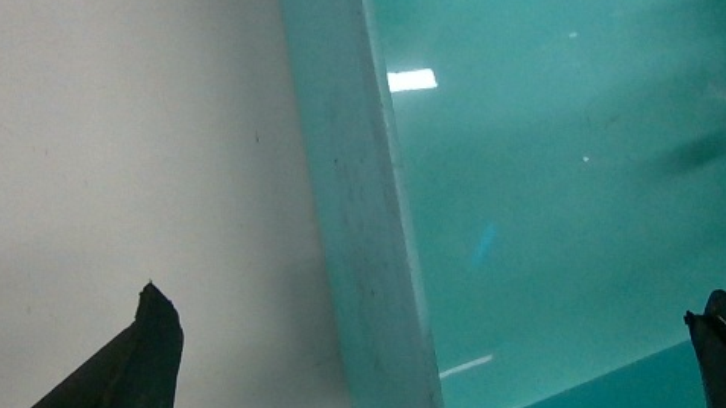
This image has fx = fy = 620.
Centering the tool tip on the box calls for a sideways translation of 0.089 m to the right.
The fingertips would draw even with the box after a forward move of 0.204 m.
